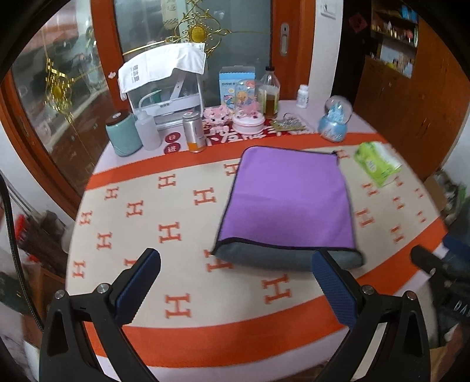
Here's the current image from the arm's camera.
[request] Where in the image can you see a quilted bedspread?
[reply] not visible
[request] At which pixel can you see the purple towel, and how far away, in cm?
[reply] (286, 200), 39 centimeters
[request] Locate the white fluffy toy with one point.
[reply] no white fluffy toy in view
